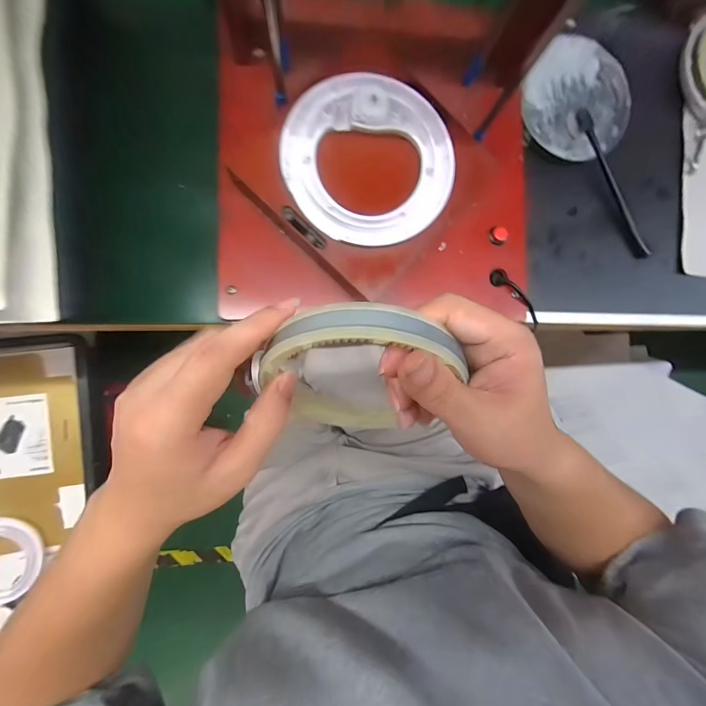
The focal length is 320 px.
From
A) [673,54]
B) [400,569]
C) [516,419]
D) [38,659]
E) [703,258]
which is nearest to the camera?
[516,419]

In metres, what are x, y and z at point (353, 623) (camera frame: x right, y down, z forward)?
(0.000, 0.214, 0.251)

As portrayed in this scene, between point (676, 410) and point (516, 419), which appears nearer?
point (516, 419)

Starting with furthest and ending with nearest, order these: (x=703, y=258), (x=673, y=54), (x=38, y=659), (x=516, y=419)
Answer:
(x=703, y=258), (x=673, y=54), (x=38, y=659), (x=516, y=419)

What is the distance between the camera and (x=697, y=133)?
1.179 ft

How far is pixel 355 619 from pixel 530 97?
21.13 inches

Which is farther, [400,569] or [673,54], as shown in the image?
[673,54]

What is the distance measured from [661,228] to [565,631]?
0.425m

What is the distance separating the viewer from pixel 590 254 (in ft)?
1.161

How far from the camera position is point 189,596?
0.792 m

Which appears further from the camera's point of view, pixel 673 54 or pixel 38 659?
pixel 673 54

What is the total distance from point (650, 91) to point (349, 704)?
0.642m

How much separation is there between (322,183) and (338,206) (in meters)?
0.021

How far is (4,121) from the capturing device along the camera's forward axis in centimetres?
21.2

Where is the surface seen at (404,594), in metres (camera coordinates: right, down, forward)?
(0.042, 0.200, 0.262)

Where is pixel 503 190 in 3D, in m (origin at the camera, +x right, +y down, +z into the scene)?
(0.141, -0.152, 0.297)

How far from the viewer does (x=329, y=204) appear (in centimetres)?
24.9

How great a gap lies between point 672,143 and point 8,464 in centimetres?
105.1

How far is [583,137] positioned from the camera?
350mm

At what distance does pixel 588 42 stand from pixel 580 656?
54.2cm

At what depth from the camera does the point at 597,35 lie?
34.8cm

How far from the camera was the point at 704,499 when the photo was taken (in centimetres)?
65.5

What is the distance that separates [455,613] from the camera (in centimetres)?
22.4
